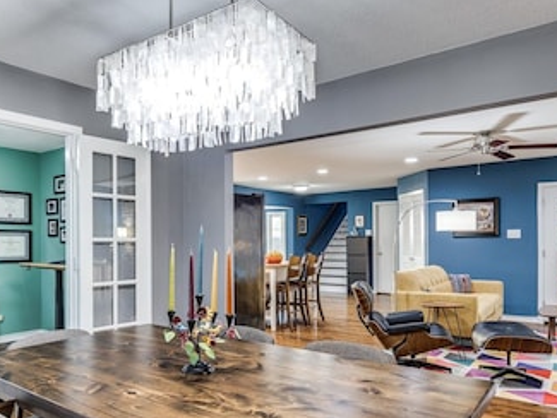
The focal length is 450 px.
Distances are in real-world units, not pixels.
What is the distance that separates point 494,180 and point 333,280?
4.78m

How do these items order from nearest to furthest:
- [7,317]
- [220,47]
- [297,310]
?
[220,47]
[7,317]
[297,310]

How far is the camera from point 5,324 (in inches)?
205

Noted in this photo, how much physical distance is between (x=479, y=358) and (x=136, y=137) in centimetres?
425

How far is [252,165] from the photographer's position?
23.1 feet

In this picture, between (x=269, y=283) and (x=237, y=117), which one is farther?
(x=269, y=283)

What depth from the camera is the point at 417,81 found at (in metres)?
3.07

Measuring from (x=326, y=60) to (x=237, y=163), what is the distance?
12.7ft

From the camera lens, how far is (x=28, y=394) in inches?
57.2

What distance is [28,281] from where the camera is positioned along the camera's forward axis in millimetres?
5484

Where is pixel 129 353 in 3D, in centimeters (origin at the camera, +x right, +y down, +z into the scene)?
(-70, 68, 200)

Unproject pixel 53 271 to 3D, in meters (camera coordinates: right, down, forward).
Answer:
(-2.74, 0.77, 5.25)

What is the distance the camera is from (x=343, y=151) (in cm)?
618

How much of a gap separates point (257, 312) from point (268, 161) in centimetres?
229

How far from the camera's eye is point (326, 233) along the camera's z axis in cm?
1140

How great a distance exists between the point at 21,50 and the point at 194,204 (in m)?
1.80

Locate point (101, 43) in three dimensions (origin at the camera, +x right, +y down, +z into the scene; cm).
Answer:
(-108, -99, 273)

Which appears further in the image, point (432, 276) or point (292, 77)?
point (432, 276)

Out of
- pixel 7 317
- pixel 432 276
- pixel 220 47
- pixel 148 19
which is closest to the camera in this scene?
pixel 220 47

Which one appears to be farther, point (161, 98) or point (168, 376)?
point (161, 98)

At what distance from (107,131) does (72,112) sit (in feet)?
1.05

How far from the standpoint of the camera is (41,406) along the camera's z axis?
1.41 metres

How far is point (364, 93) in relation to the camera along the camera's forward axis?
10.8 ft
